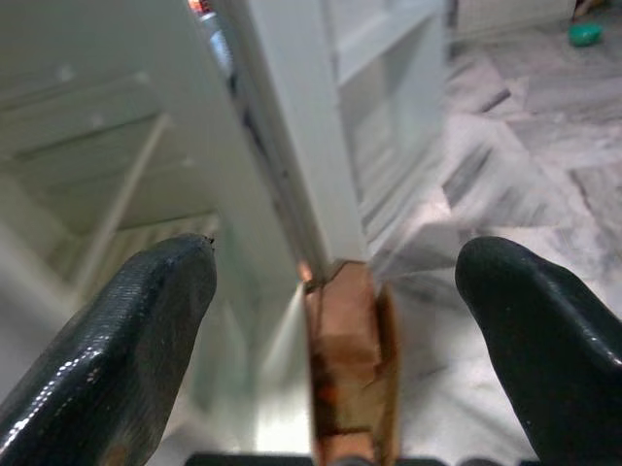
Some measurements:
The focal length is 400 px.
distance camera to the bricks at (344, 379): 85.9 centimeters.
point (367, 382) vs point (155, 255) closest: Point (155, 255).
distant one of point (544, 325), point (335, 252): Point (335, 252).
